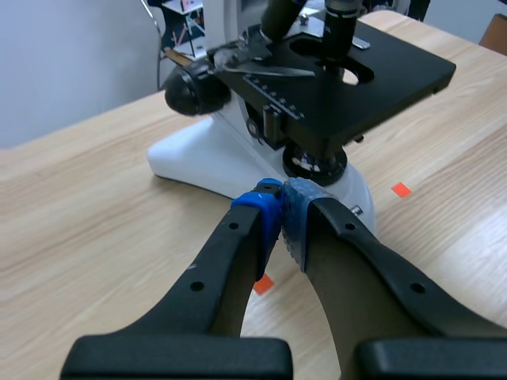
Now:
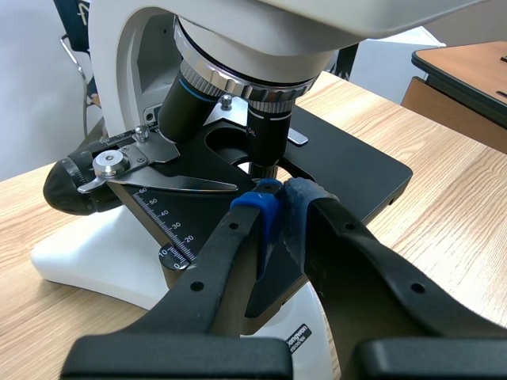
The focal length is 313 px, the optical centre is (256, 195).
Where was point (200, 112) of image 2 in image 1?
[291, 12]
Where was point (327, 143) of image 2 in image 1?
[386, 48]
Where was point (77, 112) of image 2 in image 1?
[150, 65]
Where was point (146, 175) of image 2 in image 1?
[250, 66]
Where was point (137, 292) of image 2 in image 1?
[226, 181]
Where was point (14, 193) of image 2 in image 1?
[124, 118]
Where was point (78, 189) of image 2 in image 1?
[191, 91]
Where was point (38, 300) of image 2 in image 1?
[151, 190]
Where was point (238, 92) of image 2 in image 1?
out of view
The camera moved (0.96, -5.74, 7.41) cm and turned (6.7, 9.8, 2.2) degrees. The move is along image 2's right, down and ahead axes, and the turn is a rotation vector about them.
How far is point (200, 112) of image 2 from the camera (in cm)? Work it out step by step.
Match in image 1: (291, 12)
Lens distortion: small
With the camera's turn undone = (291, 12) rotated by (-6.7, -9.8, -2.2) degrees = (231, 58)
Disparity in y = 58 - 112 = -54 px
Pixels from centre = 58 - 195 = -137 px
Depth = (focal length * move down - pixels from centre * move ahead) / disparity = (313 * (-5.74) - (-137) * 7.41) / (-54) = (-1796.62 - (-1015.17)) / (-54) = -781.45 / (-54) = 14.5 cm
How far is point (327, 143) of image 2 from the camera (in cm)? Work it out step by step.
Match in image 1: (386, 48)
Lens distortion: small
With the camera's turn undone = (386, 48) rotated by (-6.7, -9.8, -2.2) degrees = (318, 93)
Disparity in y = 93 - 143 = -50 px
Pixels from centre = 93 - 195 = -102 px
Depth = (focal length * move down - pixels from centre * move ahead) / disparity = (313 * (-5.74) - (-102) * 7.41) / (-50) = (-1796.62 - (-755.82)) / (-50) = -1040.8 / (-50) = 20.8 cm
